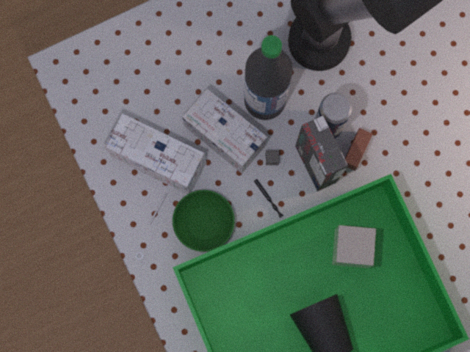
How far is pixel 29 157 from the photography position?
7.503 ft

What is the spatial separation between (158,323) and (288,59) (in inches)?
19.88

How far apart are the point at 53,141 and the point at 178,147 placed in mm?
935

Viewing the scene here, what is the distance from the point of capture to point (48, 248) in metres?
2.243

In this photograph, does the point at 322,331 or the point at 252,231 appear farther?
the point at 252,231

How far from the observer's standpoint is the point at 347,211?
1515mm

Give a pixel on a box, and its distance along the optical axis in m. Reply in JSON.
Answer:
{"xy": [224, 130], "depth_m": 1.470}

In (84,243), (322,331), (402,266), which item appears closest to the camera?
(322,331)

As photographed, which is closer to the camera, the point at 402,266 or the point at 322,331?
the point at 322,331

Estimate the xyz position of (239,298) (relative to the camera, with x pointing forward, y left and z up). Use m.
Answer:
(1.488, -0.007, -0.211)

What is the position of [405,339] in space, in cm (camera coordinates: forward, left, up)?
(147.5, -29.3, -28.0)

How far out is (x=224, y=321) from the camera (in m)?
1.481

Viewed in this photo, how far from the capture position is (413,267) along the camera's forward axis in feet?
4.911

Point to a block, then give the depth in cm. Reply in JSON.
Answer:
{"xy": [358, 148], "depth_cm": 150.7}

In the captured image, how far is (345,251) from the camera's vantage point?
1.440m

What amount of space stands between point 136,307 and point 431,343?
950 millimetres

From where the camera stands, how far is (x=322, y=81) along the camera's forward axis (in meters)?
1.561

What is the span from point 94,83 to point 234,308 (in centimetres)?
47.6

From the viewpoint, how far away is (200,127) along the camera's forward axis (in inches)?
57.91
